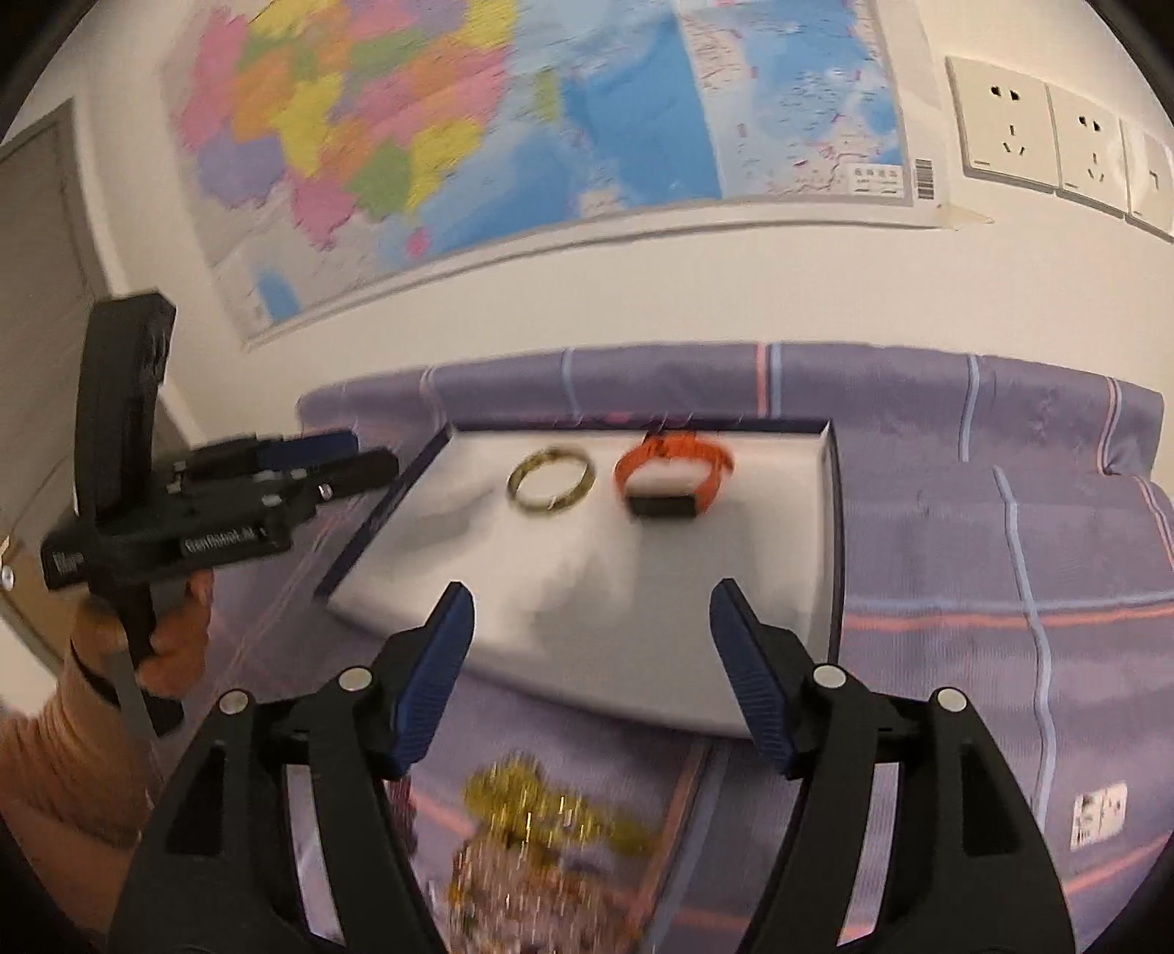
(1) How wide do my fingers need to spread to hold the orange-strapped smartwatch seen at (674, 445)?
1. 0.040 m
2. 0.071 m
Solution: 2
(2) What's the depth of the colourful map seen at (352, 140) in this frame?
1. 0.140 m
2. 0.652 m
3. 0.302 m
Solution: 3
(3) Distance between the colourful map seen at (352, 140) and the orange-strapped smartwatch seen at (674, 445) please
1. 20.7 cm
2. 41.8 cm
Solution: 2
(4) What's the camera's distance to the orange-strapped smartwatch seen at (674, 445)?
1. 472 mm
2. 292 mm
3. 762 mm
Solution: 2
